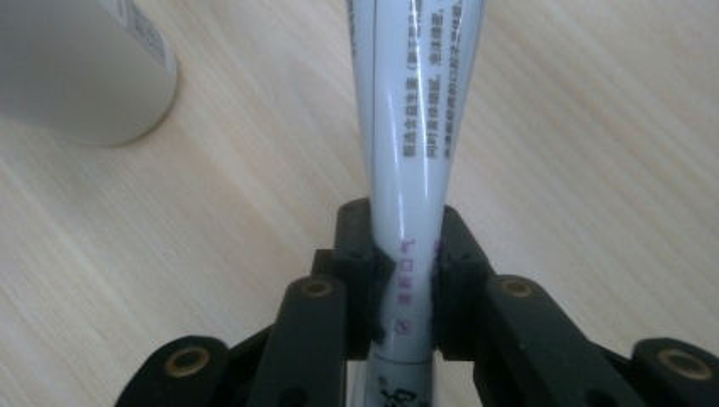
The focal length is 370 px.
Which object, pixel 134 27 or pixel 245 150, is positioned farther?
pixel 245 150

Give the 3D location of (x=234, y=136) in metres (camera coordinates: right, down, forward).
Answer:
(-0.063, -0.034, 0.189)

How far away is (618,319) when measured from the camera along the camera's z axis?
0.594 ft

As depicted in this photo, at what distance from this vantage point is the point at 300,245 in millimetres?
184

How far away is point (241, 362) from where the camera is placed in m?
0.063

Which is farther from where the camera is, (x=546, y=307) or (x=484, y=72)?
(x=484, y=72)

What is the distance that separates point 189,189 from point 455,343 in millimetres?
157

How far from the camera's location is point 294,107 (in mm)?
190

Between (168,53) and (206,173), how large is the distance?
0.210 feet

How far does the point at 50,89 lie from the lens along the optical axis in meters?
0.128

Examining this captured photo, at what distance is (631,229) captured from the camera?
184 mm

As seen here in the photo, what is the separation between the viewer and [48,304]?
182 mm

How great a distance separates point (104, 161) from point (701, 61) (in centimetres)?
31.3

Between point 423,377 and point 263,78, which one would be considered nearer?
point 423,377

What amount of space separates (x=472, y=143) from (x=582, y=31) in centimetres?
8.5

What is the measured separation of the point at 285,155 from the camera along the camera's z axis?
0.617ft

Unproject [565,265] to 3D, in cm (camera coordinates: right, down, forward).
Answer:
(10.3, 3.1, 18.3)

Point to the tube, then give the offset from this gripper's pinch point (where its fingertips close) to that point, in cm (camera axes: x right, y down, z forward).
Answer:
(407, 153), offset (0.1, -1.7, -3.5)
